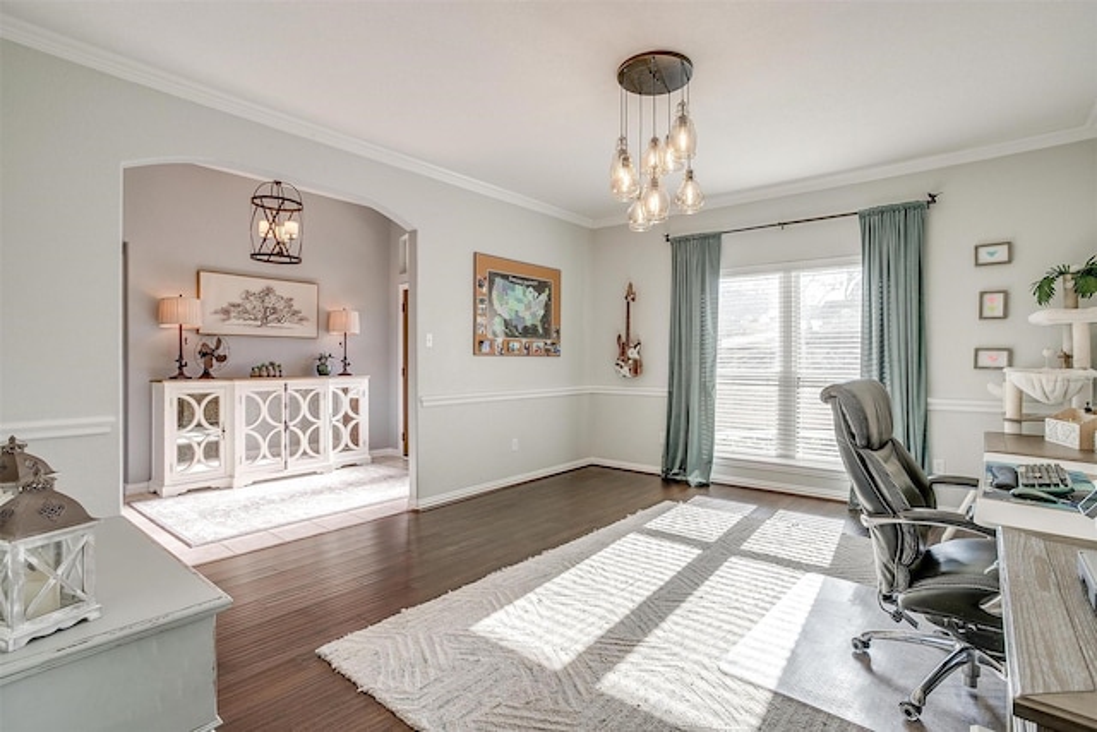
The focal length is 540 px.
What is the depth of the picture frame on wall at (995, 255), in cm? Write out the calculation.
Opposite edges: (974, 255), (1012, 252)
Physical size ≈ 27.6 cm
Size in the image = √((1012 - 974)² + (255 - 252)²) = 38 px
Distance from the camera = focal length × physical size / size in the image = 540 × 27.6 / 38 = 392.2 cm
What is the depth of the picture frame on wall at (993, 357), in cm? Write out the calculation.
Opposite edges: (973, 358), (1012, 358)
Physical size ≈ 27.6 cm
Size in the image = 1012 - 973 = 39 px
Distance from the camera = focal length × physical size / size in the image = 540 × 27.6 / 39 = 382.2 cm
